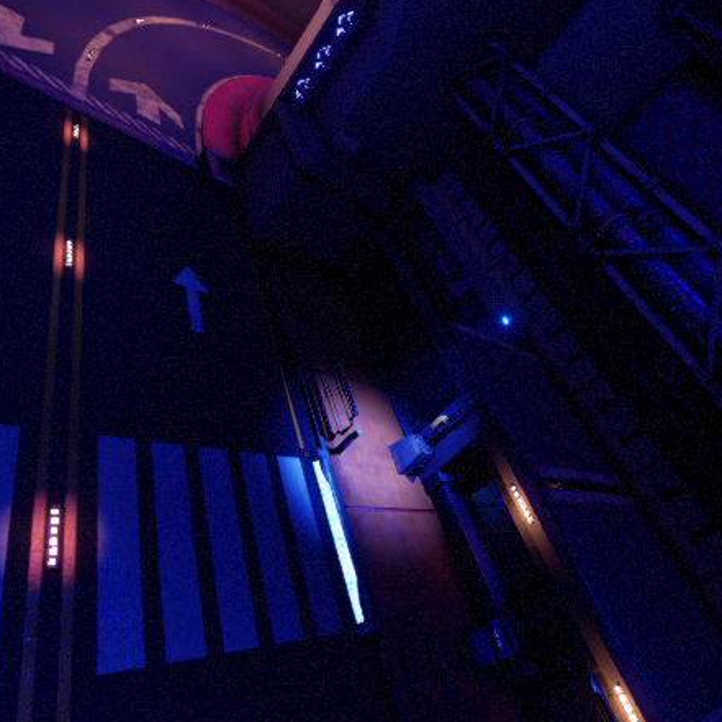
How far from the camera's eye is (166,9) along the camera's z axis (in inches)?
1321

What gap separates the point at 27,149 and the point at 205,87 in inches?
601

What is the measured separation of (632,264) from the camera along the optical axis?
38.4 feet

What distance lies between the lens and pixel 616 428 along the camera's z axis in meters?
12.5

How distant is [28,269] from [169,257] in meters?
4.27

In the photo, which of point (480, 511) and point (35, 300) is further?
point (480, 511)

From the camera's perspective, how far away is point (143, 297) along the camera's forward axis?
49.2ft

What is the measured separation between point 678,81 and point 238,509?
19.1 metres

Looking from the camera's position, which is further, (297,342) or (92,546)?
(297,342)

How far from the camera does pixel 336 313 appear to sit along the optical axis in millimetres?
20789

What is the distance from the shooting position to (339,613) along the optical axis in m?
12.0

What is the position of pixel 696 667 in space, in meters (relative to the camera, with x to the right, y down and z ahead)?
(5.51, 5.00, 8.09)

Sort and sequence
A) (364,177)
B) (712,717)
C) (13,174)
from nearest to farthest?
(712,717)
(13,174)
(364,177)

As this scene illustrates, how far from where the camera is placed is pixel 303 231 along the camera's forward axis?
68.3 feet

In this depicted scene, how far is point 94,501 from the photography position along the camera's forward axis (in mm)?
10437

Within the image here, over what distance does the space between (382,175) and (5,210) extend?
1208cm

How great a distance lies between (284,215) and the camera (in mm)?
20021

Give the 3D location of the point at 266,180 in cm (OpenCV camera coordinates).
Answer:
(-356, -700, 2075)

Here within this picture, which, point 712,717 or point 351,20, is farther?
point 351,20

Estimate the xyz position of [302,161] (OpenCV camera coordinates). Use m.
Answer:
(-1.93, -6.89, 18.29)

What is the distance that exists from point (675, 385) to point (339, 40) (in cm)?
1689

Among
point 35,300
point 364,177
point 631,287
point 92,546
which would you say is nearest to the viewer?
point 92,546

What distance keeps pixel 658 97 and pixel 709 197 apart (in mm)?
4512
